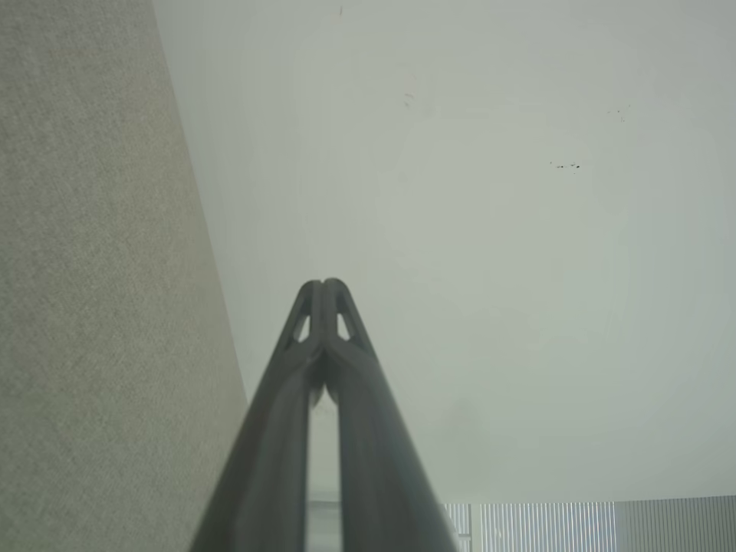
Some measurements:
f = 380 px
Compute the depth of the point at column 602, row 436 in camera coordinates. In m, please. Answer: It's about 0.926 meters away.
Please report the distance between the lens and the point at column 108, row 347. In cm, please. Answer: It's roughly 19.6 centimeters from the lens.
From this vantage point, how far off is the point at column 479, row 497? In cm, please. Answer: Roughly 108.8 centimeters.
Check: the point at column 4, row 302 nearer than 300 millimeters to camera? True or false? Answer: true
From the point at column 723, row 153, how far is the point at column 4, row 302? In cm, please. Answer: About 80.6 centimeters apart.
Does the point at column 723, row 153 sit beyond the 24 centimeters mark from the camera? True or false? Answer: true
